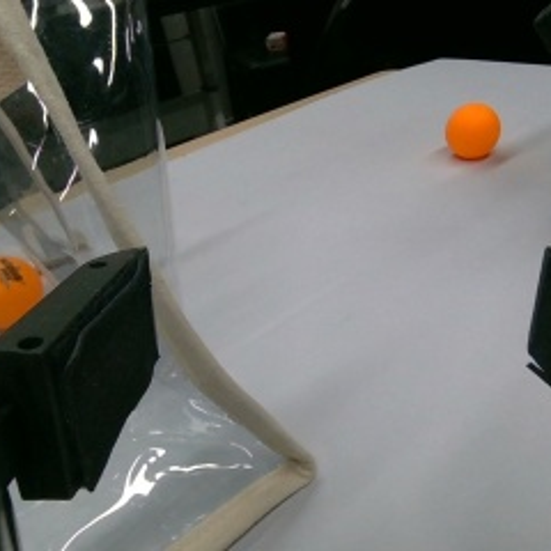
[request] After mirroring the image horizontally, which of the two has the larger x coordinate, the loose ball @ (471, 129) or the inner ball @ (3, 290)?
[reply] the inner ball
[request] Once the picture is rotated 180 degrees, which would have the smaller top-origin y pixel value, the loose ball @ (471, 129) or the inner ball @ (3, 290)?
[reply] the inner ball
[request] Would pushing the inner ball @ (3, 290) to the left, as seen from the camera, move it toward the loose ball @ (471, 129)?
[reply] no
